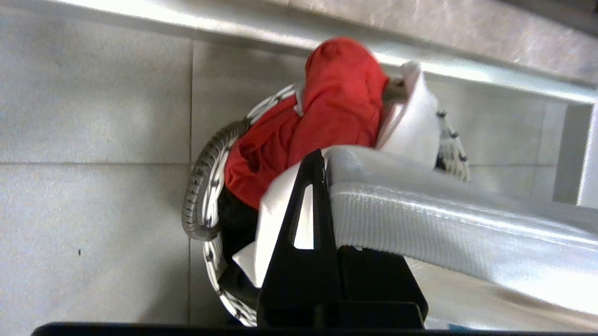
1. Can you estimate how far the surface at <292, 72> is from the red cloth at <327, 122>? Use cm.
roughly 40.2 cm
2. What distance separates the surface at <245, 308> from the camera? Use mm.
roughly 353 mm
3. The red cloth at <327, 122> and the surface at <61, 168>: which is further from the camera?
the surface at <61, 168>
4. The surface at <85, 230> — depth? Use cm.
roughly 55.2 cm
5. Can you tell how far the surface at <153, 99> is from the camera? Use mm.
roughly 572 mm
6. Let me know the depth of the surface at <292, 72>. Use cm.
roughly 67.8 cm
